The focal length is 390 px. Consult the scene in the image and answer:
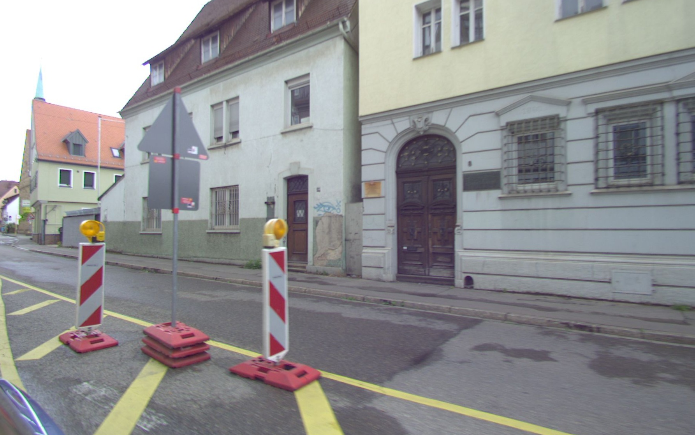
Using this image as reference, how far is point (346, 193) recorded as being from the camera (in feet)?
36.9

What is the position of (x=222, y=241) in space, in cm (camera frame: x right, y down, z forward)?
(-469, 88, 1442)

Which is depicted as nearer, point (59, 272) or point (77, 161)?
point (59, 272)

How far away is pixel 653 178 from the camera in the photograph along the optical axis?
7431 millimetres

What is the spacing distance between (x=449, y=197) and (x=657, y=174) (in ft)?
13.1

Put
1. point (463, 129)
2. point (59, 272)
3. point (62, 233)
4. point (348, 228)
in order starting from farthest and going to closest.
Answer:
point (62, 233)
point (59, 272)
point (348, 228)
point (463, 129)

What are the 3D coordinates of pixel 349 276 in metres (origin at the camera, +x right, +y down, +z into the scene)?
(0.05, 1.58, 10.69)

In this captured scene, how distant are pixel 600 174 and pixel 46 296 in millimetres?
11348

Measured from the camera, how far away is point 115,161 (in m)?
36.9

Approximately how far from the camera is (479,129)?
29.7ft

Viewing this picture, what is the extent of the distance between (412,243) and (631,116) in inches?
207

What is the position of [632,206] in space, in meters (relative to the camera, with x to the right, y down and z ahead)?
(5.30, -0.19, 7.34)

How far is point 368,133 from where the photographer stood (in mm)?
10728

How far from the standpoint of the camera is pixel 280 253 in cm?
1251

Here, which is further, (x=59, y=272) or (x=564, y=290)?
(x=59, y=272)

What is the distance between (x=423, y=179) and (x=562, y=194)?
3.26 m

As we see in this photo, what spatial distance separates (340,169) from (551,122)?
540 cm

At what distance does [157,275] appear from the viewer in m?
11.6

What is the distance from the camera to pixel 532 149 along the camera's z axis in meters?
8.44

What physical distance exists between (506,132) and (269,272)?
7433 millimetres

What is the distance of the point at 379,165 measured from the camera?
34.5 ft

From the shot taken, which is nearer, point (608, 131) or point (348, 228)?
point (608, 131)

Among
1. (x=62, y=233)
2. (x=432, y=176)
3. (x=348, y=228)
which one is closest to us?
(x=432, y=176)
